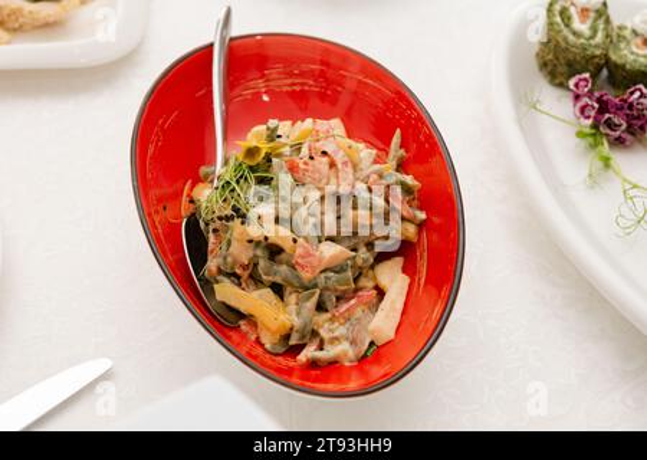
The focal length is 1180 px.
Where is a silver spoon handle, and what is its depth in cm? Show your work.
Position in the image: (220, 85)
Opposite edges: (216, 178), (226, 6)
Span in the image = sqrt((226 - 216)^2 + (178 - 6)^2) = 172 px
True span: about 10.5 cm
Depth = focal length * true span / span in the image = 1180 * 10.5 / 172 = 72.0 cm
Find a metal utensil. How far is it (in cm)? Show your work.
Position in the image: (191, 222)
Opposite edges: (212, 311), (226, 6)
Span in the image = sqrt((226 - 212)^2 + (311 - 6)^2) = 305 px
True span: about 17.2 cm
Depth = focal length * true span / span in the image = 1180 * 17.2 / 305 = 66.5 cm
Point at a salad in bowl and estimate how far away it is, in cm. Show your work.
Position in the image: (309, 239)
Opposite edges: (269, 121), (352, 362)
Span in the image = sqrt((352 - 269)^2 + (362 - 121)^2) = 255 px
True span: about 14.2 cm
Depth = focal length * true span / span in the image = 1180 * 14.2 / 255 = 65.7 cm
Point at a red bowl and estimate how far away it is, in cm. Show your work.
Position in the image: (299, 98)
Opposite edges: (187, 55), (437, 337)
Span in the image = sqrt((437 - 187)^2 + (337 - 55)^2) = 377 px
True span: about 22.4 cm
Depth = focal length * true span / span in the image = 1180 * 22.4 / 377 = 70.1 cm
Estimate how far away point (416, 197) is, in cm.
68.7
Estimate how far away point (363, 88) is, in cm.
72.7
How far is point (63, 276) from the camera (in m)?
0.696
